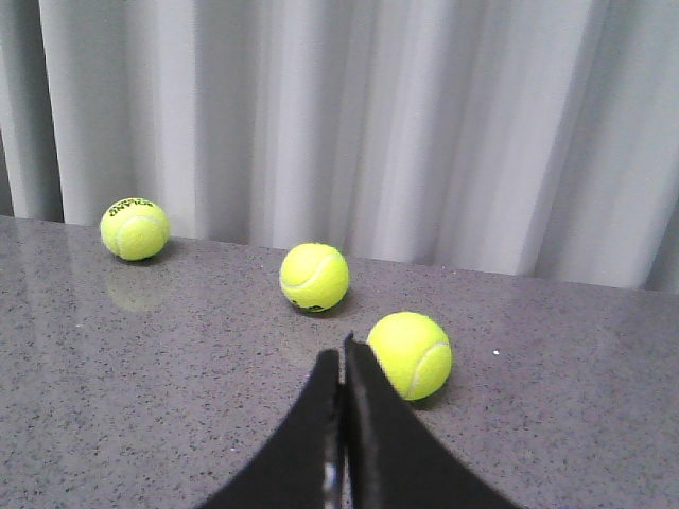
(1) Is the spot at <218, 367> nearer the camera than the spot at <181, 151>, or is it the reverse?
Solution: The spot at <218, 367>, by the look of it.
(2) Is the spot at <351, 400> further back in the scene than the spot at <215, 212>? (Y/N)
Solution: N.
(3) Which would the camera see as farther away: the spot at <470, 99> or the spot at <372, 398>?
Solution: The spot at <470, 99> is further away.
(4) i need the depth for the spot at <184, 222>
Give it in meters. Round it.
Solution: Roughly 0.64 m.
